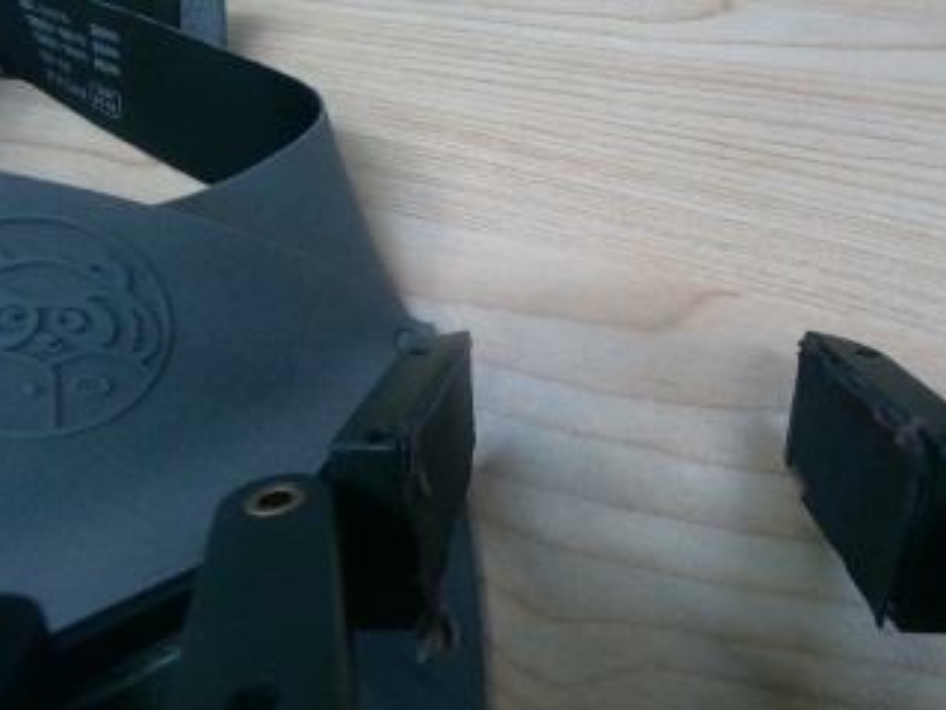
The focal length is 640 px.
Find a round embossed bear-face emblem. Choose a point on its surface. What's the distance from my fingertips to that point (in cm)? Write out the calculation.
Where the fingertips would meet: at (620, 403), depth ~ 11.2 cm
Round embossed bear-face emblem: at (54, 300), depth ~ 7.4 cm
Forward = object depth - fingertip depth = 7.4 - 11.2 = -3.8 cm
Right of the fingertips ~ -6.9 cm
Down from the fingertips ~ -1.5 cm
Straight-line distance = sqrt(forward**2 + right**2 + down**2) = sqrt((-3.8)**2 + (-6.9)**2 + (-1.5)**2) = 8.0 cm
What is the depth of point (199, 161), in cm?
15.0
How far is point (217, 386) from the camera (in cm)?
8.9
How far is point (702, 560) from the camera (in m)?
0.104
